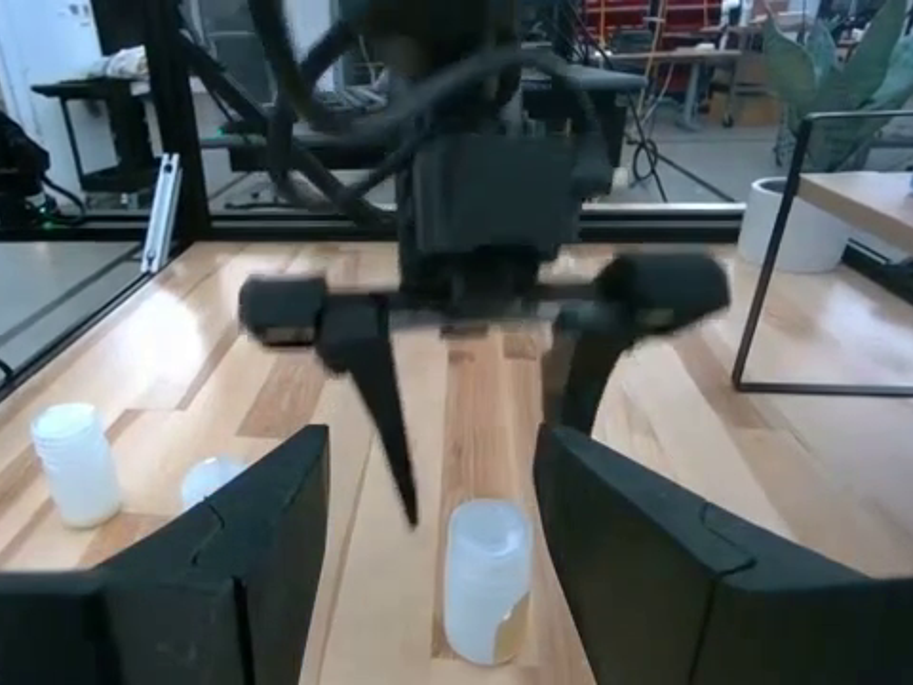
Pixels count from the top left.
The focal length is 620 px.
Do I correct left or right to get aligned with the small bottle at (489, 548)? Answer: right
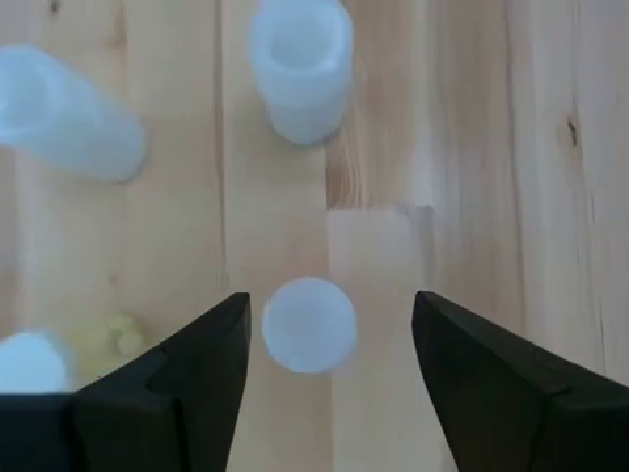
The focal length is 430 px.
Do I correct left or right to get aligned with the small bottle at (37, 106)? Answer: left
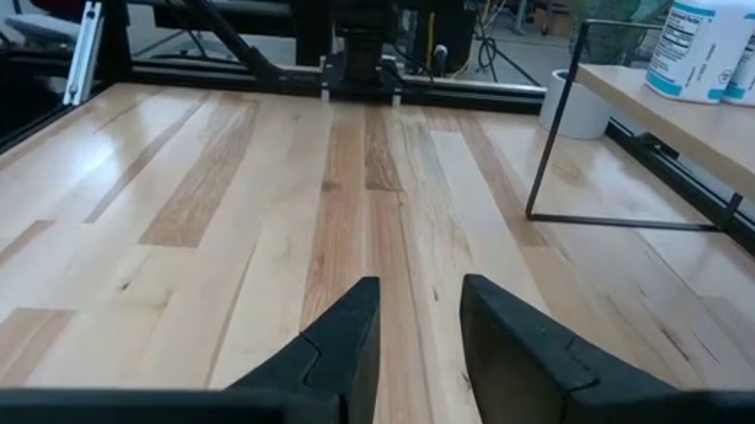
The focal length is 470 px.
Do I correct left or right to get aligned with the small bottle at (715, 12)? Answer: right
